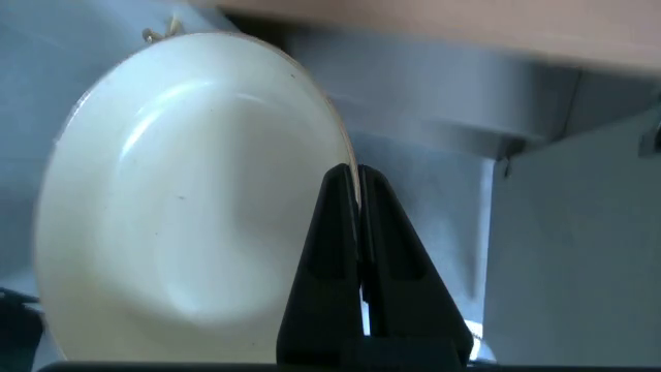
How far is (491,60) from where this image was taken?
19.02 inches

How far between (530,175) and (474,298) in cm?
46.3

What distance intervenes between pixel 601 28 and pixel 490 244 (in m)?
0.661

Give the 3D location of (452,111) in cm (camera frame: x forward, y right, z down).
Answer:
(50.3, 18.6, -11.0)

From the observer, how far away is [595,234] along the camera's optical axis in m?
0.327

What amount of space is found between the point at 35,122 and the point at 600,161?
0.851 meters

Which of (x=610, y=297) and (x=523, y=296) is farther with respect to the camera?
(x=523, y=296)

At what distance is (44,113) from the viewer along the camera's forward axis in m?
0.618

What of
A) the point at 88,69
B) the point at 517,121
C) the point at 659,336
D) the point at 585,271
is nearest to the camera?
the point at 659,336

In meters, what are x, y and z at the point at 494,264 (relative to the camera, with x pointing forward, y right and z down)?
(0.698, 0.345, 0.164)

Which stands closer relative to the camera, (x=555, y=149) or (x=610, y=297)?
(x=610, y=297)

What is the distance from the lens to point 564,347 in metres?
0.382

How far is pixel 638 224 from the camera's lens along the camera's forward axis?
0.261 m

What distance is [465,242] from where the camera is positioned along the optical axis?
0.877m

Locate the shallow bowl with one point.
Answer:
(196, 196)

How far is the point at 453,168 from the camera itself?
2.916 ft

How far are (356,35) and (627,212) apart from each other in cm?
40.8

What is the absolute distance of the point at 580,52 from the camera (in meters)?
0.152
